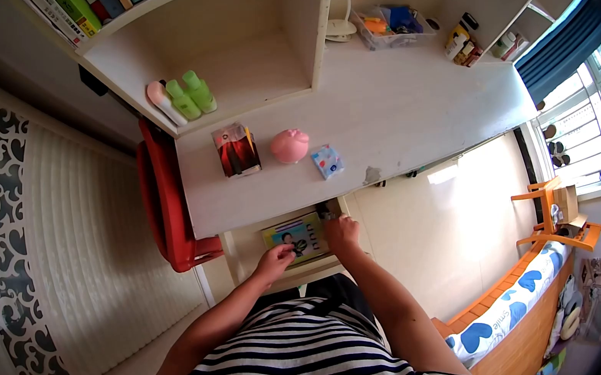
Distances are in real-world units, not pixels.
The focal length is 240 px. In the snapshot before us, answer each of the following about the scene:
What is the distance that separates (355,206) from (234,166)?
1027mm

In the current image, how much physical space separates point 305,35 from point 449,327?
1.582 meters

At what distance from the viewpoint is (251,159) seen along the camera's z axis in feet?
1.602

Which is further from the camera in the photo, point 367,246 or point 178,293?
point 367,246

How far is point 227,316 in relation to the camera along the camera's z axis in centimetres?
36.6

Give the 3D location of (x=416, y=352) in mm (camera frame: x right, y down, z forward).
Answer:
(160, 222, 230)

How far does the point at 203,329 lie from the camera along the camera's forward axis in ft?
1.081

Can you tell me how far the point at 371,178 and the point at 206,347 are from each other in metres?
0.511

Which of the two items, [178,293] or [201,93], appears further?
[178,293]

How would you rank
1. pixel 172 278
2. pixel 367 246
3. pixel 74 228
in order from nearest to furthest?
pixel 74 228 < pixel 172 278 < pixel 367 246

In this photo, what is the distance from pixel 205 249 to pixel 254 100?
18.77 inches

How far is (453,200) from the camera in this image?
1.343m

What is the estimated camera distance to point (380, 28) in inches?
22.03

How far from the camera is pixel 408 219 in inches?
52.65

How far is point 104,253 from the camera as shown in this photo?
1.751 ft

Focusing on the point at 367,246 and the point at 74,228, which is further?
the point at 367,246

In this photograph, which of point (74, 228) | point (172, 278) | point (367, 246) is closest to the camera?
point (74, 228)

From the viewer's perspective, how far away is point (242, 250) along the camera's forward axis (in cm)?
68.5

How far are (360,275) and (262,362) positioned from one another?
27.1cm

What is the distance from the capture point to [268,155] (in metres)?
0.574

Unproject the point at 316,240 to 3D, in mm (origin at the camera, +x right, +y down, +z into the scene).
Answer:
(47, 157, 684)

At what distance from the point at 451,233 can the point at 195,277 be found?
5.166 ft

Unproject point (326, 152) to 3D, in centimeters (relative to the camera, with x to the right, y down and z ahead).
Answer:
(6.2, -8.4, 55.8)
